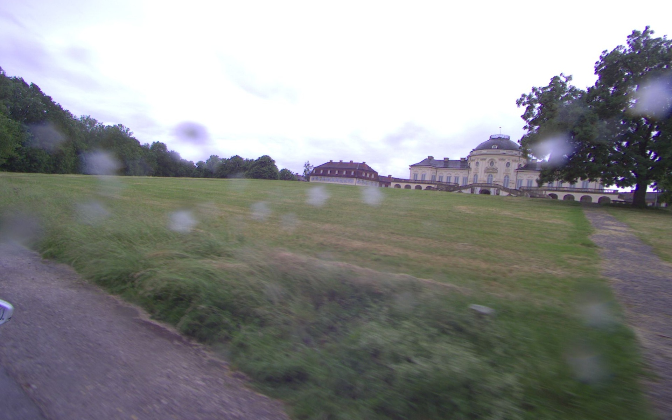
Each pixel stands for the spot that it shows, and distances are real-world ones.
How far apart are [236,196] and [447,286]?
1954 centimetres

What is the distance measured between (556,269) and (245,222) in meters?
9.36

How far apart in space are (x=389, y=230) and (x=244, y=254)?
6768 millimetres

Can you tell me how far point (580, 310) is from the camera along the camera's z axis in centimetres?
496

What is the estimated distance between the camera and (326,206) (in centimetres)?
1872

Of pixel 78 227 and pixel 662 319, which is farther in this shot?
pixel 78 227

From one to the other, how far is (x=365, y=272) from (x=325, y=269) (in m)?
0.77

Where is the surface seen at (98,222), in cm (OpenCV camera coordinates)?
(-516, 5, 746)

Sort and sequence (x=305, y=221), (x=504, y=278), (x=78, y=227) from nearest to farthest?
(x=504, y=278) → (x=78, y=227) → (x=305, y=221)

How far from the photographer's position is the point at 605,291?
20.4 feet

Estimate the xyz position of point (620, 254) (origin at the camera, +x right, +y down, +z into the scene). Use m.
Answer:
(8.30, 0.99, 10.14)

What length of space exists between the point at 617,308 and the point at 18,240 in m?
13.3

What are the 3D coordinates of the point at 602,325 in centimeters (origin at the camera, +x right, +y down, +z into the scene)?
(321, 123, 418)

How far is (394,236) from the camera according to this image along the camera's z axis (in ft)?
35.2

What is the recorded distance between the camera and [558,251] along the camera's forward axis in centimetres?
997

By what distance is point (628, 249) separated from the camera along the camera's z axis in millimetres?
11167

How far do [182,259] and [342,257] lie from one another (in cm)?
314

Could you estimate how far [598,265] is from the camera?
27.8ft

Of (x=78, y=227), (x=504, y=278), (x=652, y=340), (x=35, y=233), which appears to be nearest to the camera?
(x=652, y=340)

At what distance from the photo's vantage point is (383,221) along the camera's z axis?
14109 millimetres

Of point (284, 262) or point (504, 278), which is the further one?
point (504, 278)

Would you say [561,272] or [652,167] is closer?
[561,272]

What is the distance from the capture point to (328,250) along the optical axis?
319 inches
